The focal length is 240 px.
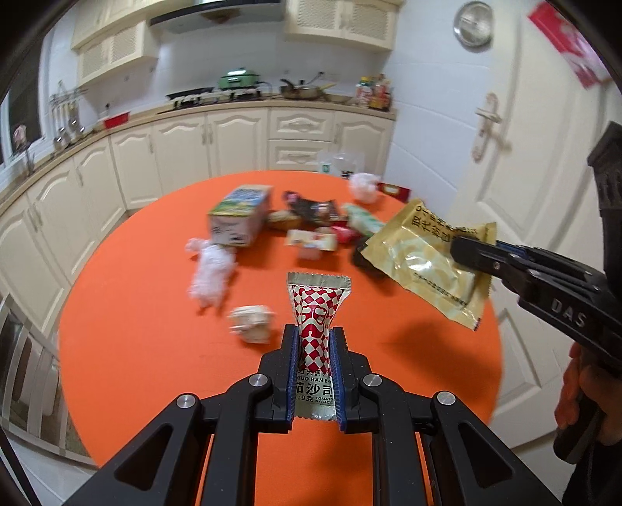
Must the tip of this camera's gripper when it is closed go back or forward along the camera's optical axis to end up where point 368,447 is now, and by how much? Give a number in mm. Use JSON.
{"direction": "forward", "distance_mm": 21}

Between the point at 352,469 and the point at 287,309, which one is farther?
the point at 287,309

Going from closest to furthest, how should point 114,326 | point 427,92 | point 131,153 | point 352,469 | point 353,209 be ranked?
point 352,469
point 114,326
point 353,209
point 427,92
point 131,153

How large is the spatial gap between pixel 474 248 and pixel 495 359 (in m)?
0.18

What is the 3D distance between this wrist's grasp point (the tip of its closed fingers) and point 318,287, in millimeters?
33

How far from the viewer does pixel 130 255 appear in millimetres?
282

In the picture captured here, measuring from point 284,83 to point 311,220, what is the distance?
5.340 ft

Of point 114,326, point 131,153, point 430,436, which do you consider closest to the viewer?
point 430,436

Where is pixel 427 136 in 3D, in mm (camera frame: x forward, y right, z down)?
(1021, 597, -706)

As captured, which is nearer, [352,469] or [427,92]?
[352,469]

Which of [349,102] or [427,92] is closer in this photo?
[427,92]

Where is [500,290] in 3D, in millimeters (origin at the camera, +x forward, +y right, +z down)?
(537, 532, 49)

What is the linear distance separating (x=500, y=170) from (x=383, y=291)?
614 millimetres

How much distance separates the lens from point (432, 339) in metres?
0.22

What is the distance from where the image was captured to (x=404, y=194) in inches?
50.49

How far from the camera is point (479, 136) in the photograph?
1.792 feet

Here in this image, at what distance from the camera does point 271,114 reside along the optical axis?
1.26 m

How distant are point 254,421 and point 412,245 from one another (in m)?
0.15

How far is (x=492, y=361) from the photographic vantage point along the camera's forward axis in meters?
0.20

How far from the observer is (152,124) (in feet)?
3.71

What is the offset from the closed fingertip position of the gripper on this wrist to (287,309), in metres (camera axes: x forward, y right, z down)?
(0.108, -0.024, 0.001)

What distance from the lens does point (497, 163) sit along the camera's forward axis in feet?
1.68

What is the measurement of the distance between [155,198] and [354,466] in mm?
1934

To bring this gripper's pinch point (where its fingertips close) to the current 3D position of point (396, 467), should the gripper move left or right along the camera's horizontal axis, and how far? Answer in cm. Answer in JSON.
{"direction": "right", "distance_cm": 2.1}

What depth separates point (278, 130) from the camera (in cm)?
133.6

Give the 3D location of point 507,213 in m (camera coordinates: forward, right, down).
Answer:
(0.504, 0.546, -0.165)

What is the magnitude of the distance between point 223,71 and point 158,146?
80.9 centimetres
